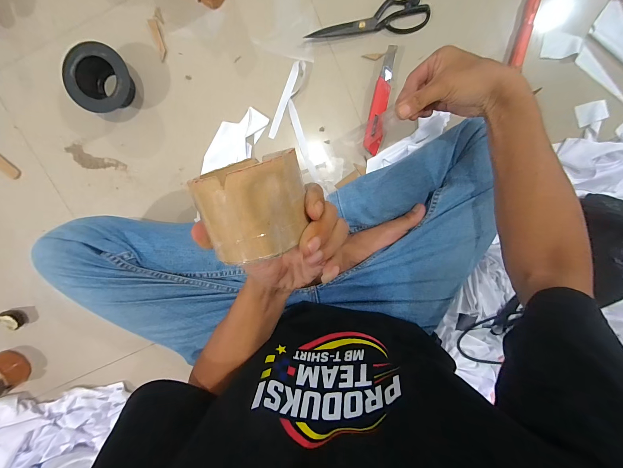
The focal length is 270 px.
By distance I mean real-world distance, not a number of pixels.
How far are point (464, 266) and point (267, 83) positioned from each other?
0.476 meters

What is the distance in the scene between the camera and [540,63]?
51.0 cm

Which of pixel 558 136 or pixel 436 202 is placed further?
pixel 558 136

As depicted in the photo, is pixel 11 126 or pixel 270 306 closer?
pixel 270 306

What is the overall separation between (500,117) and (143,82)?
1.932ft

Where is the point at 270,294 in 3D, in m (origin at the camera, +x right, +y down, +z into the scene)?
(-0.047, 0.069, 0.311)

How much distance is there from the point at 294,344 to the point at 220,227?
0.762 ft

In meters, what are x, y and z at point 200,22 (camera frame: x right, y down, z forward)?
(-0.203, -0.386, 0.497)

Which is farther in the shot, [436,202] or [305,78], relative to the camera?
[305,78]

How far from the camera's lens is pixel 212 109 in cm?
51.9

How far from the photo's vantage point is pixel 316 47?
0.503 metres

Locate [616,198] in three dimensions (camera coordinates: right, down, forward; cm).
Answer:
(57.0, -6.7, 51.0)

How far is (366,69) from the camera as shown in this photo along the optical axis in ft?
1.686

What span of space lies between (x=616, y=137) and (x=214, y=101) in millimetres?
796

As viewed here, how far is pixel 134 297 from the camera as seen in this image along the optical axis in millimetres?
414

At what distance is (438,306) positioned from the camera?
1.500 feet

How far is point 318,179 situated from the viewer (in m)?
0.549

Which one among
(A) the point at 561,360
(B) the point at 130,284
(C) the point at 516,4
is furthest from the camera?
(C) the point at 516,4

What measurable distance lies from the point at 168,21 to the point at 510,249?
669 millimetres

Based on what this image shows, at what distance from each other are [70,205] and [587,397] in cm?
81.1

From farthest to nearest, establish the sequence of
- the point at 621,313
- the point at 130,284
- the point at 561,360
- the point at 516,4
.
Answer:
the point at 621,313
the point at 516,4
the point at 130,284
the point at 561,360

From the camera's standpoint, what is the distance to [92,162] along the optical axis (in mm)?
537

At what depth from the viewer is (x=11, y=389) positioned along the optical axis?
60.4 centimetres
